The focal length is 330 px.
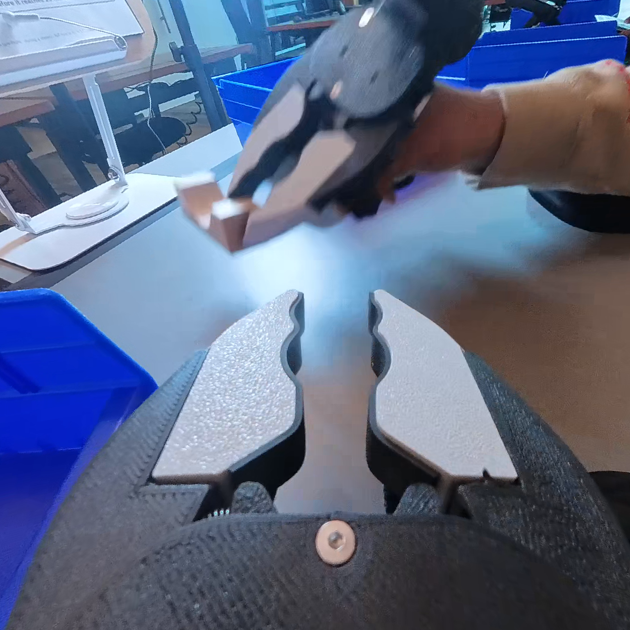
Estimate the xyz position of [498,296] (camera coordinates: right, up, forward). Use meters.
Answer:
(0.135, 0.013, 0.230)

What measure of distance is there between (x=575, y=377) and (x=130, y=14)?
1.859ft

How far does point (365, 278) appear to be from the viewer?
0.269 metres

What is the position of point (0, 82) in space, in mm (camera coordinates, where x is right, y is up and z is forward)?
(-273, 204, 314)

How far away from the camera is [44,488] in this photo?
187mm

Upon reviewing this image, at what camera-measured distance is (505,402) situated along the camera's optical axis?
0.246 feet

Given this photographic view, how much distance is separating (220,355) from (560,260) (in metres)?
0.273

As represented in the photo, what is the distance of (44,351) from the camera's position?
0.151m

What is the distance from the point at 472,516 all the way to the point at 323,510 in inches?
4.53

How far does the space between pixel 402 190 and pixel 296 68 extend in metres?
0.201

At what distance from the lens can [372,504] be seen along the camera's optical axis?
0.493 feet

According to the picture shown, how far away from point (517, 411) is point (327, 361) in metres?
0.147

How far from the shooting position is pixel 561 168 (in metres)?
0.226

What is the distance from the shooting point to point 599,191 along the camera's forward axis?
0.785 ft

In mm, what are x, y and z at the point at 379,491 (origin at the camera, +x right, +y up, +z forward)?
(32, -84, 154)

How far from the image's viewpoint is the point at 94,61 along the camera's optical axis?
36.8 centimetres

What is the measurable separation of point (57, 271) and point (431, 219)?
38.3 cm

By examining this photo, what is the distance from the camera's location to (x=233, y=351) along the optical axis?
0.096 metres
